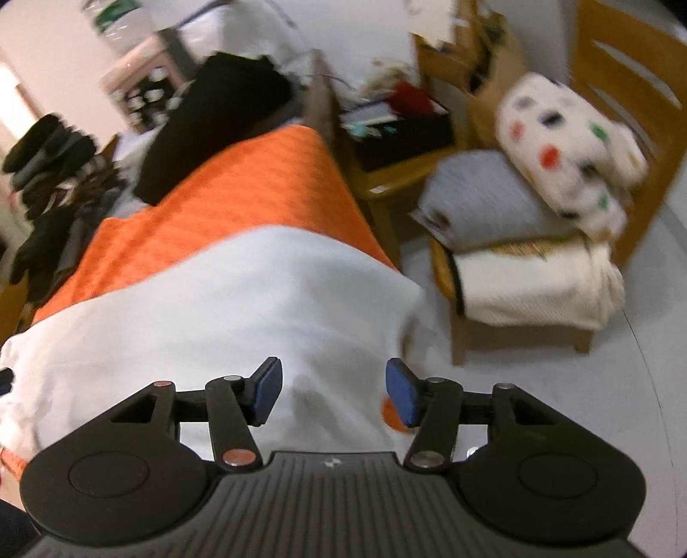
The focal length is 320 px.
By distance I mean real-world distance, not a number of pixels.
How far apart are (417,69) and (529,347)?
0.996 m

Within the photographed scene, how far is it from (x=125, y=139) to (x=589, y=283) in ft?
4.323

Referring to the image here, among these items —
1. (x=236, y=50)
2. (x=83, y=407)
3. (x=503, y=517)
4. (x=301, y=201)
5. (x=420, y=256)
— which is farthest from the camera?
(x=420, y=256)

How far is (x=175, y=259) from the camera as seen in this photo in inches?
13.57

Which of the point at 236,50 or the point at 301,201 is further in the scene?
the point at 236,50

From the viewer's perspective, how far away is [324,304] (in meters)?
0.241

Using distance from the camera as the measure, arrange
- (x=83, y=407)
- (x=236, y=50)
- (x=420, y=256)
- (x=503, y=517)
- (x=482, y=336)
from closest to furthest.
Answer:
(x=503, y=517) < (x=83, y=407) < (x=236, y=50) < (x=482, y=336) < (x=420, y=256)

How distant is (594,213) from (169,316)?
631 millimetres

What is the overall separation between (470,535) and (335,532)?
0.022m

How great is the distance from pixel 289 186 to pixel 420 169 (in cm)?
61.6

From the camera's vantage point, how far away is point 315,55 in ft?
2.749

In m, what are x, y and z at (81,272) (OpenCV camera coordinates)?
(-0.477, -0.032, 0.465)

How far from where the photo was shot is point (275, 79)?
16.51 inches

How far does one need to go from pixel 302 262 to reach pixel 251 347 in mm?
78

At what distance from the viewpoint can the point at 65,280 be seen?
1.752 feet

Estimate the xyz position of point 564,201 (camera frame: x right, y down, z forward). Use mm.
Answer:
(371, -144, 410)

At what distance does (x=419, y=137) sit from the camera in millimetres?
816

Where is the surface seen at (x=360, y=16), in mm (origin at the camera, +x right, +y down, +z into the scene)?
(86, -952, 814)

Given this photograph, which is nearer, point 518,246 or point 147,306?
point 147,306

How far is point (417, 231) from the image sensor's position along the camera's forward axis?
1.082 m

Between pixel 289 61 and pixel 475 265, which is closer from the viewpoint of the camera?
pixel 475 265

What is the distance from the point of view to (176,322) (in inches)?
9.15

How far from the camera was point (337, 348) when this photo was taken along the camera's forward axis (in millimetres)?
223
